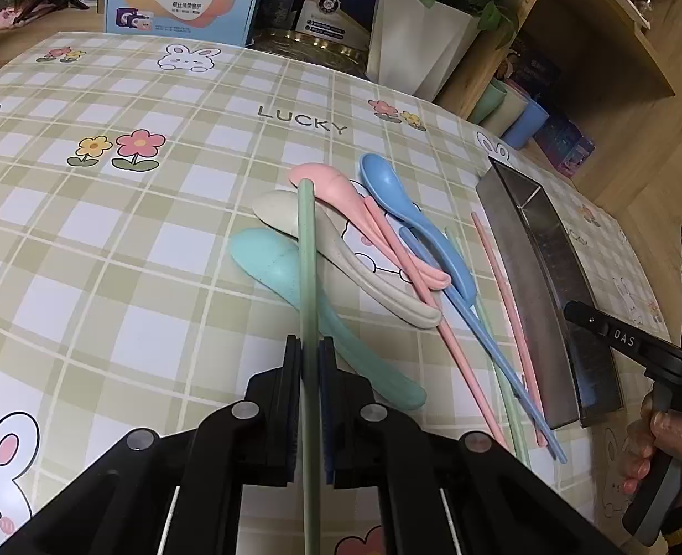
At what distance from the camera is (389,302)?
21.6 cm

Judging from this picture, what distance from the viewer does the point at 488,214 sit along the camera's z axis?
332 millimetres

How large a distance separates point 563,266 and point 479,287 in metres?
0.134

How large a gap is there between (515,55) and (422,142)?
441 mm

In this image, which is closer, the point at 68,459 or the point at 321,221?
the point at 68,459

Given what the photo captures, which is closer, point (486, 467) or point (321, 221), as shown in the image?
point (486, 467)

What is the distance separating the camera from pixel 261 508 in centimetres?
12.8

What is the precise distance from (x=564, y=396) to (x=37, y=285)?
0.344 m

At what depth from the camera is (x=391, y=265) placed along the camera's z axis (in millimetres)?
242

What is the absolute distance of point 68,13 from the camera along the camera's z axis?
1.287 feet

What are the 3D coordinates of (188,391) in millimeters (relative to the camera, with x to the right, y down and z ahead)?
(-72, 56, 146)

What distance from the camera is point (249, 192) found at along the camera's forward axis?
231 mm

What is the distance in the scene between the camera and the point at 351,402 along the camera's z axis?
0.086 metres

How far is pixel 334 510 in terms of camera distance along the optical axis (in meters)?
0.138

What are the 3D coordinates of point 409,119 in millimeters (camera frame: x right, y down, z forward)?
(94, -204, 407)

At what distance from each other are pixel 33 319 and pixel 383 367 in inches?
7.74

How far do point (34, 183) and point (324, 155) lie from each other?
0.245m

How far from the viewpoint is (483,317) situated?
0.245 metres

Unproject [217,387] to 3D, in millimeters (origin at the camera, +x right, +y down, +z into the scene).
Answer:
(-59, 55, 153)

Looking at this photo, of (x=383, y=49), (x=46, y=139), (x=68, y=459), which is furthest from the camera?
(x=383, y=49)

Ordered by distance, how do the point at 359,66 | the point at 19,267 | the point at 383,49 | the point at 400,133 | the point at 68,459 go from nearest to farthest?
the point at 68,459, the point at 19,267, the point at 400,133, the point at 383,49, the point at 359,66

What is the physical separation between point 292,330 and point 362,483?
12.4 centimetres

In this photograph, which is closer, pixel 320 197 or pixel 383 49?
pixel 320 197
